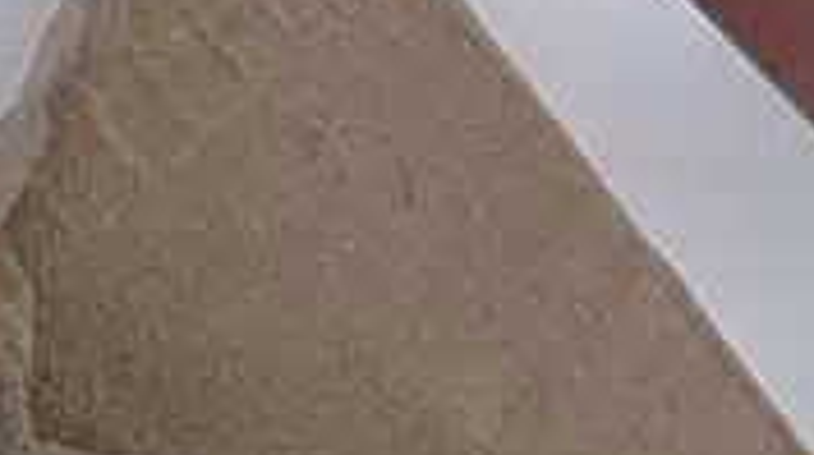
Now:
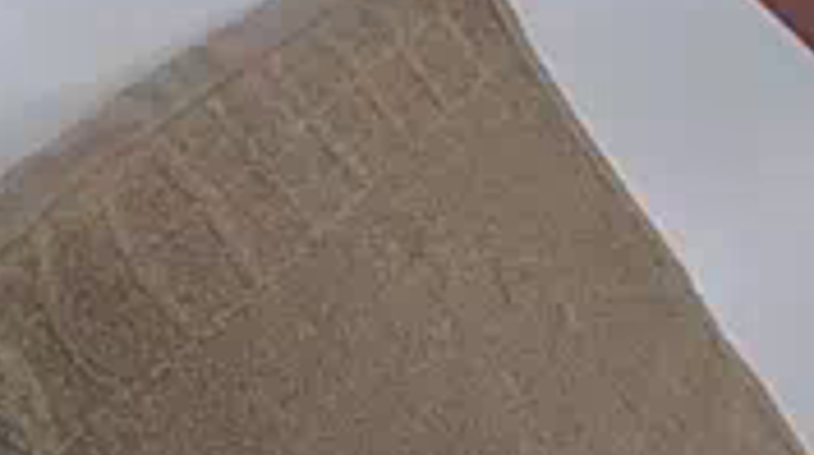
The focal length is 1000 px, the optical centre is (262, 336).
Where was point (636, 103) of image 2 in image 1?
[699, 228]
